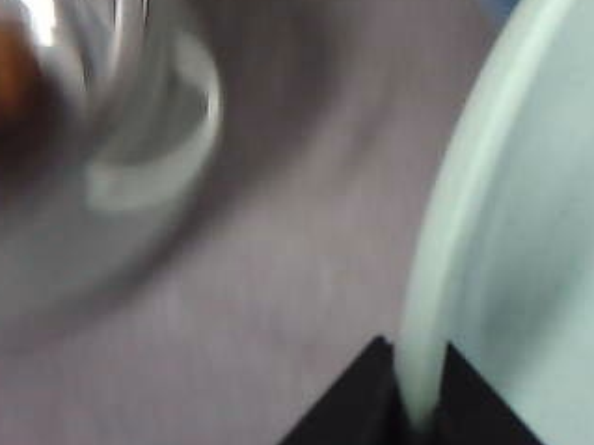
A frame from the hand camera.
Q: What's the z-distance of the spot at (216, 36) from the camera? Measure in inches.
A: 19.6 in.
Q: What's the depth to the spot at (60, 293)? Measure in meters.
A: 0.391 m.
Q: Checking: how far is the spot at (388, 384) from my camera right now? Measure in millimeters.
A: 110 mm.
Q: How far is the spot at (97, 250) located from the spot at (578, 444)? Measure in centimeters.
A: 26.9 cm.
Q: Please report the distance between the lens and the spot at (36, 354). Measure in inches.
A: 17.8 in.
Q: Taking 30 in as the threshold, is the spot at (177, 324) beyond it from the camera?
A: No.
